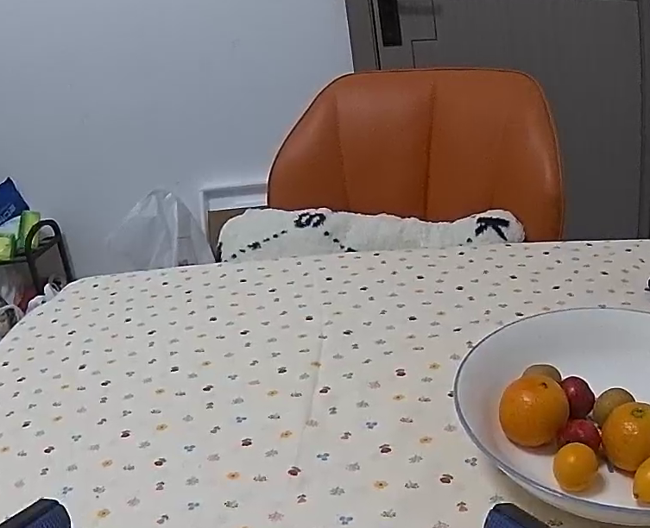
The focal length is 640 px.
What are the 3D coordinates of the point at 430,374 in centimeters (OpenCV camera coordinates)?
(7.5, 7.7, 44.8)

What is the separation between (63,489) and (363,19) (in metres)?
1.618

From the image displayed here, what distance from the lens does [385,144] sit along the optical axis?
3.313 ft

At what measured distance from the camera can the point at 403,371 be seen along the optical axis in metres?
0.455

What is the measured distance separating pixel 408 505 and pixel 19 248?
1825 mm

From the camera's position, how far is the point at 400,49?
1748mm

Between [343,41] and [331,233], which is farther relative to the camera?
[343,41]

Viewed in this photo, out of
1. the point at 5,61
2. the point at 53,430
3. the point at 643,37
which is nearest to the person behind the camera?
the point at 53,430

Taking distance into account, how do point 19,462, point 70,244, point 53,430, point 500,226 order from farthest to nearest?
point 70,244 → point 500,226 → point 53,430 → point 19,462

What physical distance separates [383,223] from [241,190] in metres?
1.059

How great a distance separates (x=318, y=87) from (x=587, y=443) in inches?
63.82

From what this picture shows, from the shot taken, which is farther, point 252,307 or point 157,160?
point 157,160

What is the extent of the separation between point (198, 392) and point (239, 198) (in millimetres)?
1492

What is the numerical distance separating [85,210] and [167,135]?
1.261 ft

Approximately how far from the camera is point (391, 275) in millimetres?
627

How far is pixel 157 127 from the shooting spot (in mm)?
1893

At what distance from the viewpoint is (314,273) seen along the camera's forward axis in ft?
2.133

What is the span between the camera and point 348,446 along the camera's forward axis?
1.256ft

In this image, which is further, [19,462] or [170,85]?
[170,85]

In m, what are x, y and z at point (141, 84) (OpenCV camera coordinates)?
(-0.538, -0.552, 1.848)

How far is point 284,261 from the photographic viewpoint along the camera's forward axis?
2.261ft

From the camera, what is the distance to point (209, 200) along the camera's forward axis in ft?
6.346

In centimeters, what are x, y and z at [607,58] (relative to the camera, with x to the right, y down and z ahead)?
(82.0, -61.7, 169.1)
